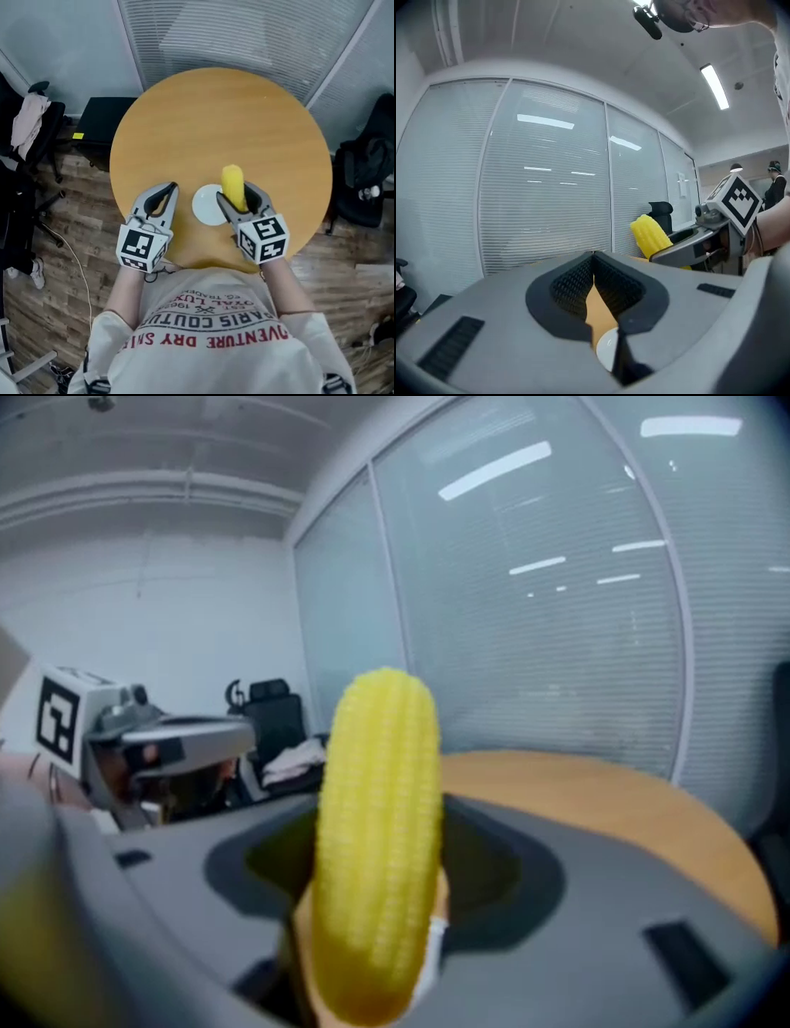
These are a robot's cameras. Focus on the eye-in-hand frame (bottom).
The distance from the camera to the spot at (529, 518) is 19.8 inches.
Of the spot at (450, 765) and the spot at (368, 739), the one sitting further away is the spot at (450, 765).
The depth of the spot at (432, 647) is 36.2 inches.
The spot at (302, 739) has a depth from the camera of 69.5 inches.
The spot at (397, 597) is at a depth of 37.9 inches.
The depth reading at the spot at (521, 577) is 23.7 inches.
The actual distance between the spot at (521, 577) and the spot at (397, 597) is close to 22.4 inches.
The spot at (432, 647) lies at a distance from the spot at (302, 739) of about 54.9 inches.
